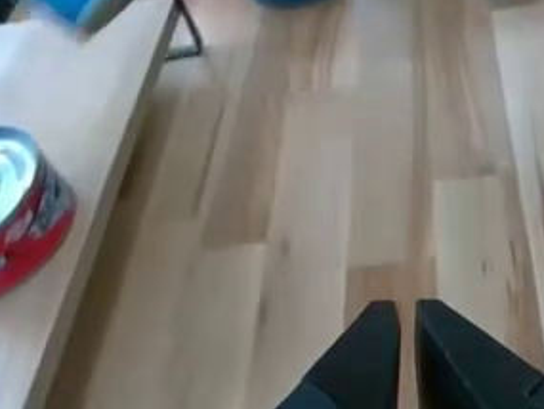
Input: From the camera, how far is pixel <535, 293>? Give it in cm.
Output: Roughly 26.1 centimeters
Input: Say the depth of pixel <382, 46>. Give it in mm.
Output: Roughly 405 millimeters
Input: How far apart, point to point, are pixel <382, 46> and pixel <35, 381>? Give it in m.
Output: Roughly 0.282 meters
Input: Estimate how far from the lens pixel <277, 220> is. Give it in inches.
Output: Roughly 13.2 inches
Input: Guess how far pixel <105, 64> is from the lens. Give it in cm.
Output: Roughly 40.3 centimeters
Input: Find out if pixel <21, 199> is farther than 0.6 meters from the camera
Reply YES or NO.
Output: NO
